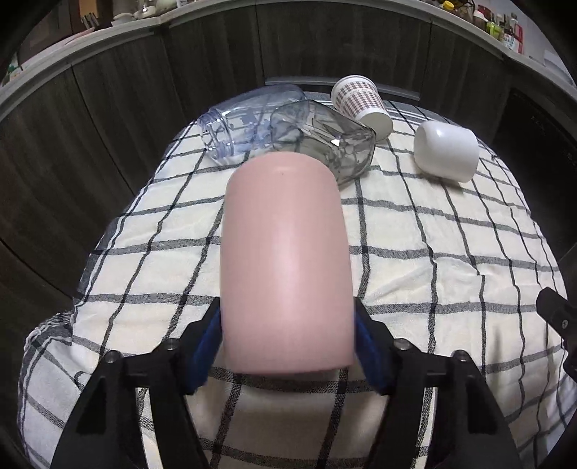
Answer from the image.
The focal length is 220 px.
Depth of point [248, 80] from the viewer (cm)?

67 cm.

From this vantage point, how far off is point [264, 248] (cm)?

9 cm.

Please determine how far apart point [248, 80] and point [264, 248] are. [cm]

86 cm.

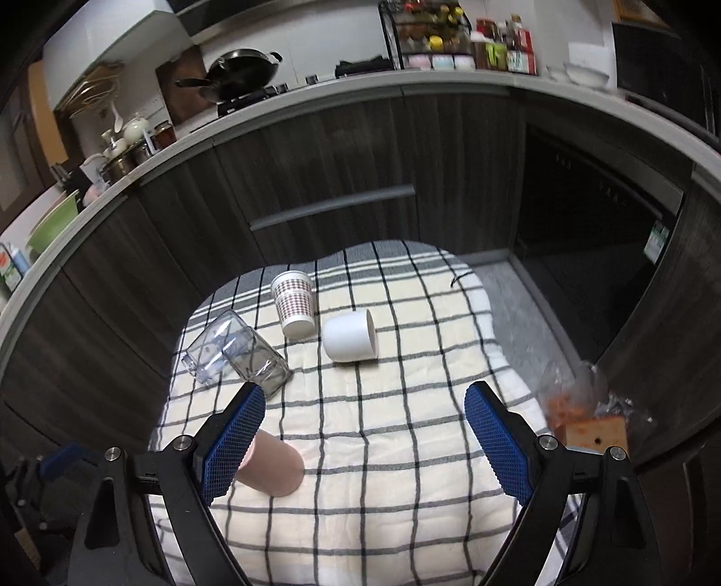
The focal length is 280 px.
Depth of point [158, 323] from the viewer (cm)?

82 cm.

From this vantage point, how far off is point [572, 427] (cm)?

44 cm.

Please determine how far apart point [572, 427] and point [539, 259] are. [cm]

62 cm.

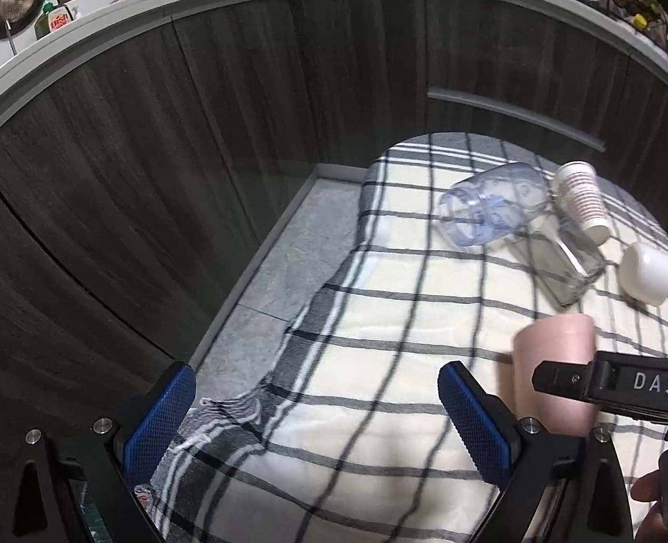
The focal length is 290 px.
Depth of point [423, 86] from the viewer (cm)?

70 cm.

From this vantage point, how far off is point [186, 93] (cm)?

43 cm.

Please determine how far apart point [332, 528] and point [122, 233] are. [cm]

50 cm.

